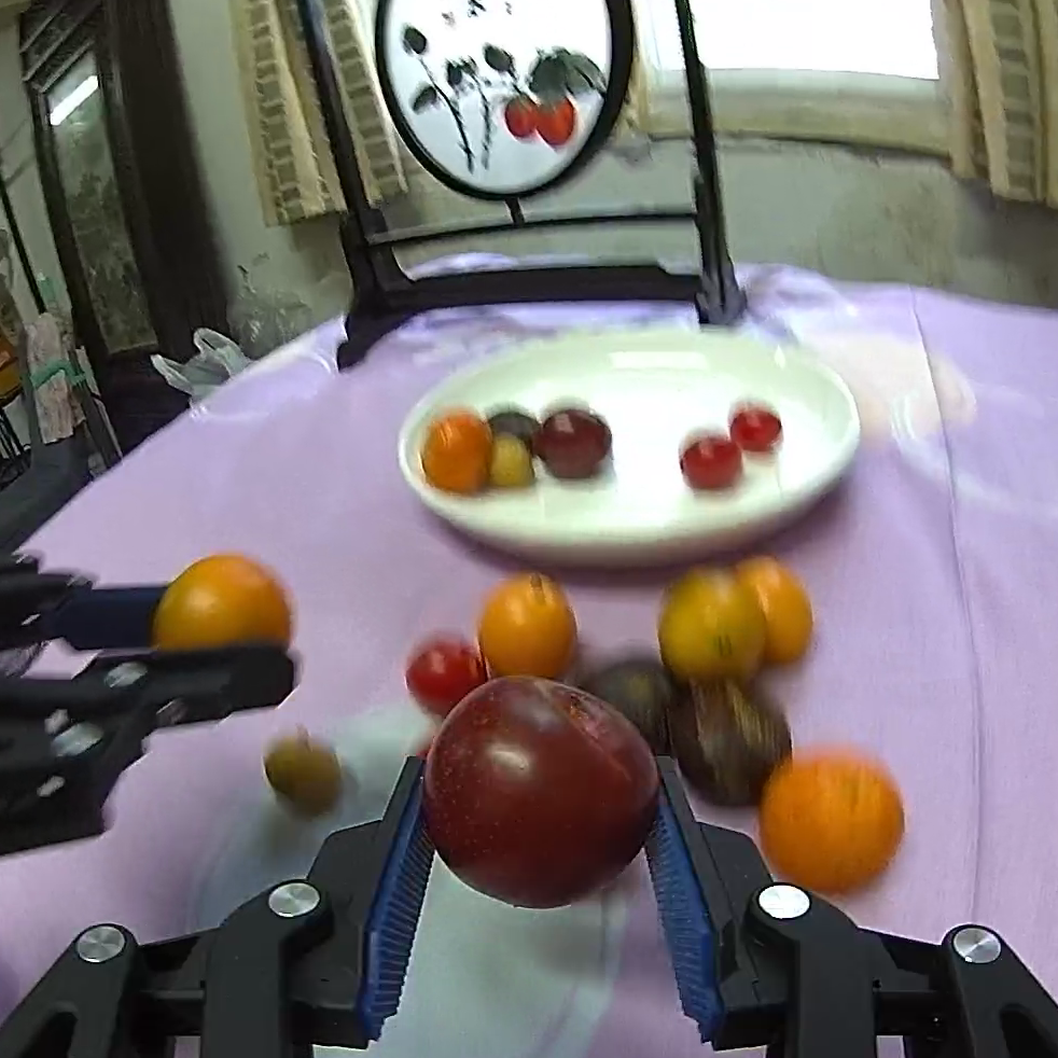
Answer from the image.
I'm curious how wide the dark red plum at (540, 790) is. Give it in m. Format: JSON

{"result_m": 0.039}

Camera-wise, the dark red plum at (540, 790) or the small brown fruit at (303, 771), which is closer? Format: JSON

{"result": "dark red plum"}

